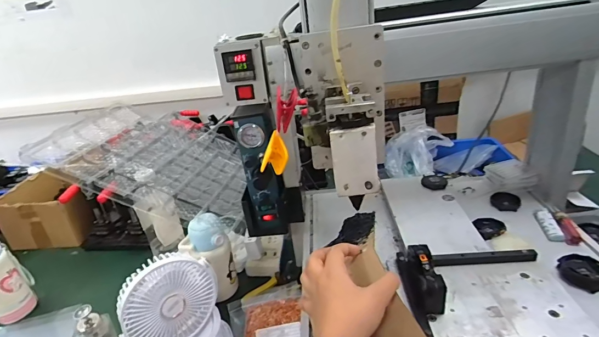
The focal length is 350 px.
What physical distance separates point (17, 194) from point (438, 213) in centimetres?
106.4

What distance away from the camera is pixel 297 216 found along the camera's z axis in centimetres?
67.9

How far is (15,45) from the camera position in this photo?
115.0cm

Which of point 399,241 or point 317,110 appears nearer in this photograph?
point 317,110

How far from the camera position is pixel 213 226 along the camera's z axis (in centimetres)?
65.4

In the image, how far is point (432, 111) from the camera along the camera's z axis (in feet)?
3.332

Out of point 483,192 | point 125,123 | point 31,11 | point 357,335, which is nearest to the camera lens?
point 357,335

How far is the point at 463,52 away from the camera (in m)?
0.788

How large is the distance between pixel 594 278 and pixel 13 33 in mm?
1628

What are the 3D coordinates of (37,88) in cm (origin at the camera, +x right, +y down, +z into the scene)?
(-95.5, -29.0, 122.0)

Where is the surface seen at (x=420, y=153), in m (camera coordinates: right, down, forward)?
(0.334, -0.041, 0.973)

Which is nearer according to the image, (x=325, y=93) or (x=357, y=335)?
(x=357, y=335)

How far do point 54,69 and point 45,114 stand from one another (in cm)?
17.9

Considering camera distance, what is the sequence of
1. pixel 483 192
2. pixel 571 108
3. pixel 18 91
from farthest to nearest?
pixel 18 91
pixel 483 192
pixel 571 108

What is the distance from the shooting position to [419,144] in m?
0.969

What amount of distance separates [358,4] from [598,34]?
29.7 centimetres

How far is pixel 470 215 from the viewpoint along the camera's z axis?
0.623 m

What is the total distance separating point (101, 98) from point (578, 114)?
1399 millimetres

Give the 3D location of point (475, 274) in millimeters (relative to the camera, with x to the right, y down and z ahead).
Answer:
(231, 140, 470)

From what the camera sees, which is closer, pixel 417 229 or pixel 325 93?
pixel 325 93

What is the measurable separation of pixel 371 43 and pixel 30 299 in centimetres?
86.4

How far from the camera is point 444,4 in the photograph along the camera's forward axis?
60.5 centimetres

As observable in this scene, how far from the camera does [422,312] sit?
423mm
